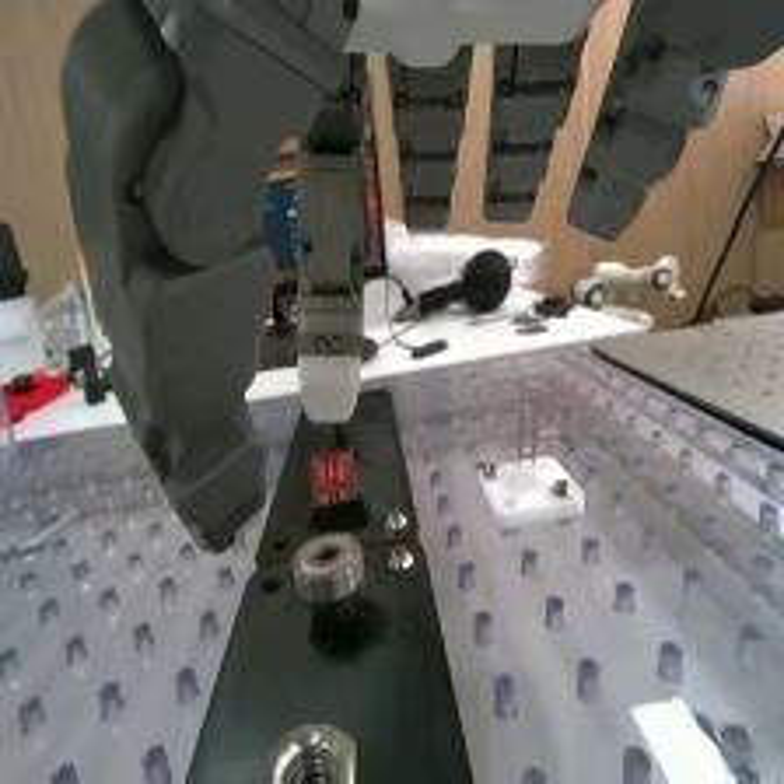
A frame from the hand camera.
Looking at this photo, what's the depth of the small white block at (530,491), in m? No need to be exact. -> approx. 0.21 m
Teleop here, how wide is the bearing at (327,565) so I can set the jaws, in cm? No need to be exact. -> approx. 2 cm
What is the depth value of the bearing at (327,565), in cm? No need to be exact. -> approx. 15 cm
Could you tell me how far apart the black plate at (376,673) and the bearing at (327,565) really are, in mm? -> approx. 30 mm
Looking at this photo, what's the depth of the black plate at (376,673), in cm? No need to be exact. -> approx. 13 cm
